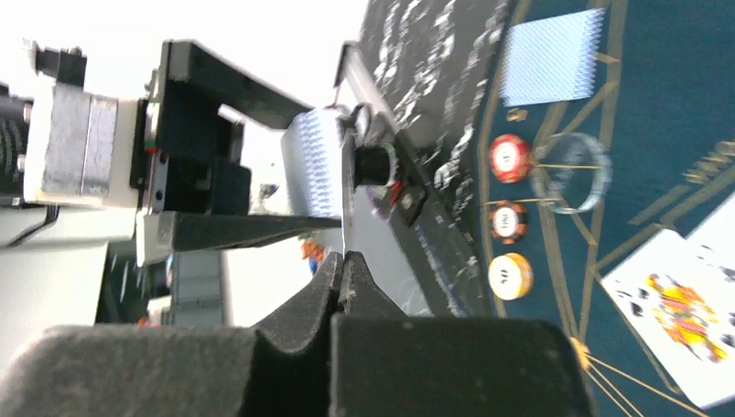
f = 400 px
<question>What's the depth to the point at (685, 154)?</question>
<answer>23.6 cm.</answer>
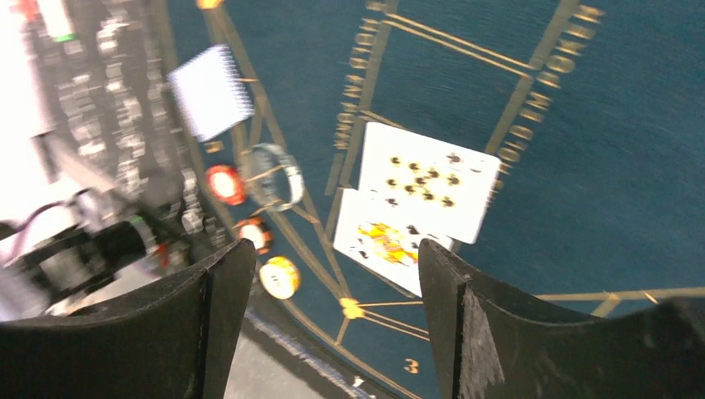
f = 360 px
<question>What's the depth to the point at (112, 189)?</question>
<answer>55.6 cm.</answer>
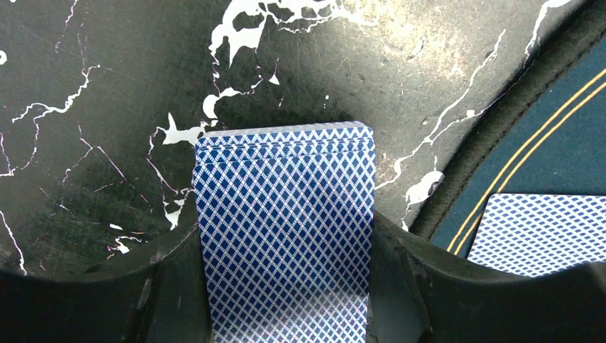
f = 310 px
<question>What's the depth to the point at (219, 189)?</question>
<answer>10.2 cm.</answer>
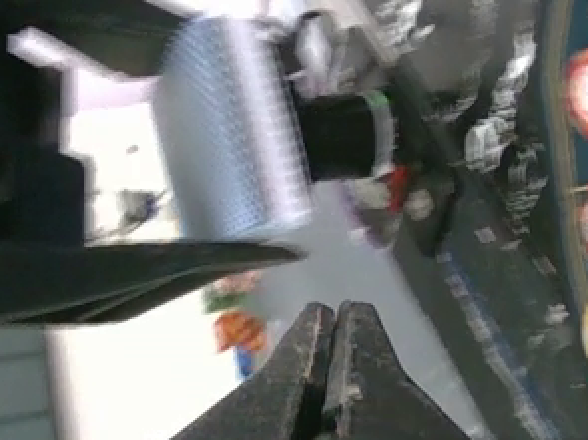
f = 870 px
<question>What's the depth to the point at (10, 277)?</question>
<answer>23.7 cm.</answer>
